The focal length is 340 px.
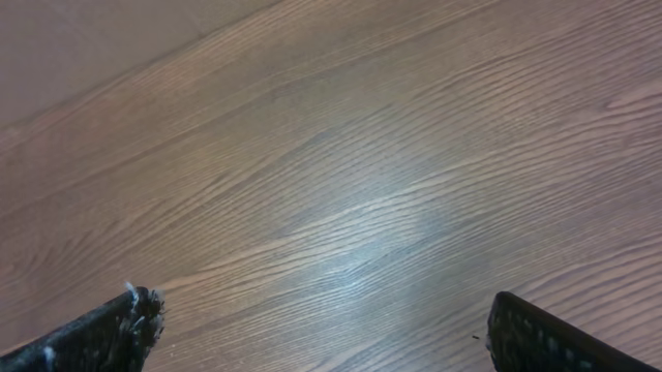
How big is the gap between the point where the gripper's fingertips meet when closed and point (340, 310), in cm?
35.1

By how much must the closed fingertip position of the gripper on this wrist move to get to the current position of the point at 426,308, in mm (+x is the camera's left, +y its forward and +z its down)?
(-120, 311, 116)

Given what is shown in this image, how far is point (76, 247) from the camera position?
51.4cm

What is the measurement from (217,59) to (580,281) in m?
0.601

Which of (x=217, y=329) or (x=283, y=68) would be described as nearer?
(x=217, y=329)

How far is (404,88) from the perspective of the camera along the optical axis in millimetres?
485

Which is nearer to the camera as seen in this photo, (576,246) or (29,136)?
(576,246)

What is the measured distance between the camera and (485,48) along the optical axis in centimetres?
47.9

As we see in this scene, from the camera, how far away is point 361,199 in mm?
455

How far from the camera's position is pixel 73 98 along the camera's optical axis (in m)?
0.587

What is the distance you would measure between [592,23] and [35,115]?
0.904m

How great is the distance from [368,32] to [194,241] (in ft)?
1.345

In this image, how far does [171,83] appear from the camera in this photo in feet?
1.849

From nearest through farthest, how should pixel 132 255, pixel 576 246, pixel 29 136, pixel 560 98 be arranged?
pixel 576 246
pixel 560 98
pixel 132 255
pixel 29 136

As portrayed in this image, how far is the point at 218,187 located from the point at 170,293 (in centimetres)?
16.3

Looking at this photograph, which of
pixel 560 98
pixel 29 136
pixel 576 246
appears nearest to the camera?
pixel 576 246

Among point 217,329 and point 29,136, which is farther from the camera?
point 29,136

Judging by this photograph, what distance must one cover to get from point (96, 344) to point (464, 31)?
556mm

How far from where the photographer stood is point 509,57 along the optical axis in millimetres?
469

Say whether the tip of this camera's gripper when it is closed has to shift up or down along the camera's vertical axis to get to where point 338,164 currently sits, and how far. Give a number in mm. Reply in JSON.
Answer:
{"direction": "up", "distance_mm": 63}

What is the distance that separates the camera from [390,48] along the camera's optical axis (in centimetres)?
50.7

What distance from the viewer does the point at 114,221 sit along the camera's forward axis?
513mm

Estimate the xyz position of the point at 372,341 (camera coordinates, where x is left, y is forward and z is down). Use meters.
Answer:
(-0.055, 0.407, 0.191)

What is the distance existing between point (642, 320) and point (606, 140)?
0.697 feet

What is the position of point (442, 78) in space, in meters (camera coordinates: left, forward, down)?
(-0.164, 0.479, -0.153)

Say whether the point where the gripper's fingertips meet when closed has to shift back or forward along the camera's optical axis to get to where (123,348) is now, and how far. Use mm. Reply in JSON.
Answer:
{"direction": "back", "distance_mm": 18}

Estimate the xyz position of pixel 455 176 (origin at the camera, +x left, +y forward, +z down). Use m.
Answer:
(-0.168, 0.440, -0.011)
